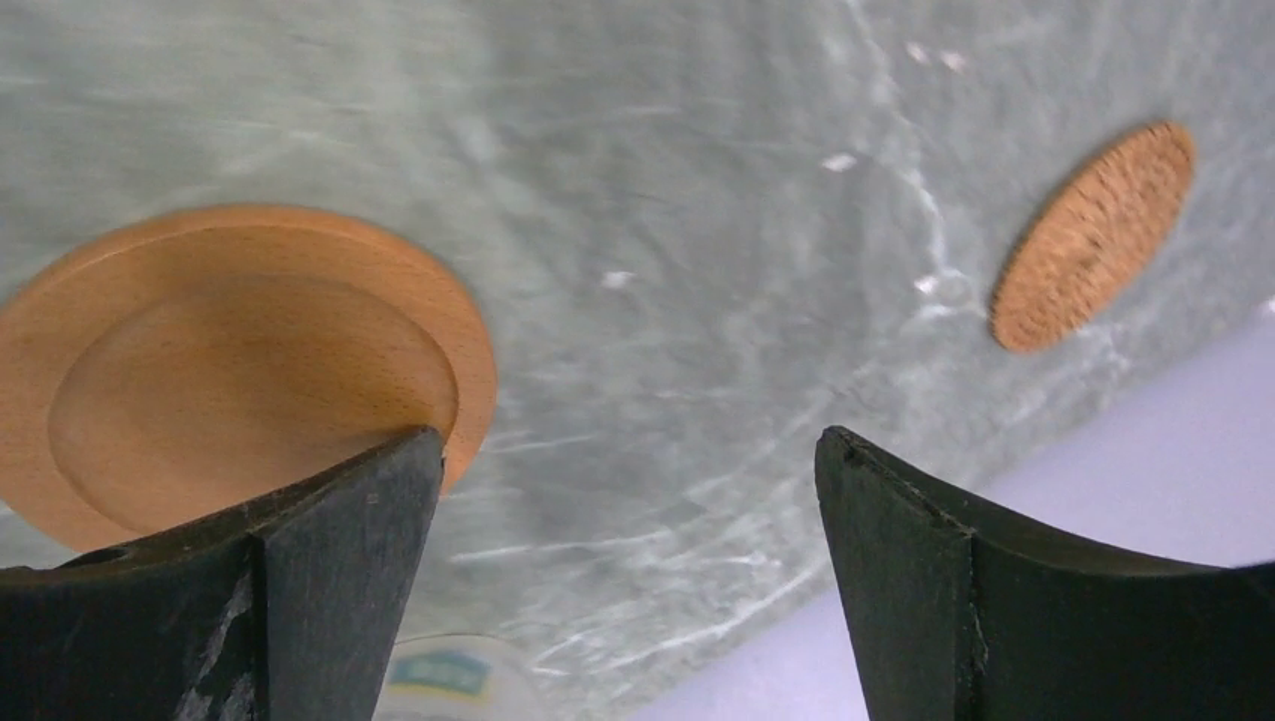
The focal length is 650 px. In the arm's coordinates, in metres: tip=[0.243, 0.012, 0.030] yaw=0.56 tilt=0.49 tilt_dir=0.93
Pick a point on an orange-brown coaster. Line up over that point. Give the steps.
Orange-brown coaster: at (245, 337)
Where the gripper would land: (577, 366)
Error right in the image ≈ -0.066 m
Error up in the image ≈ 0.036 m
Image right, in the arm's axes = (cos(yaw), sin(yaw)) = (cos(0.56), sin(0.56)) = (0.847, 0.531)
Image up, in the arm's axes = (-sin(yaw), cos(yaw)) = (-0.531, 0.847)
Move = error right × image right + error up × image up = -0.066 × (0.847, 0.531) + 0.036 × (-0.531, 0.847) = (-0.075, -0.005) m
Goal = tip + move = (0.243, 0.012) + (-0.075, -0.005) = (0.168, 0.007) m
Distance to move = √((-0.075)² + (-0.005)²) = 0.075 m
Lined up before the move (within 0.02 m)? 0.075 ≥ 0.02, so no
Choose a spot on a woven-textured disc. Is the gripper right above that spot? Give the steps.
Woven-textured disc: at (1099, 232)
Where the gripper would land: (577, 366)
Error right in the image ≈ 0.210 m
Error up in the image ≈ -0.012 m (as if seen from straight overhead; perspective puts the point's pixel above the landing spot)
Image right, in the arm's axes = (cos(yaw), sin(yaw)) = (cos(0.56), sin(0.56)) = (0.847, 0.531)
Image up, in the arm's axes = (-sin(yaw), cos(yaw)) = (-0.531, 0.847)
Move = error right × image right + error up × image up = 0.210 × (0.847, 0.531) + (-0.012) × (-0.531, 0.847) = (0.184, 0.101) m
Goal = tip + move = (0.243, 0.012) + (0.184, 0.101) = (0.427, 0.113) m
Distance to move = √(0.184² + 0.101²) = 0.210 m
Lined up (within 0.02 m)? 0.210 ≥ 0.02, so no
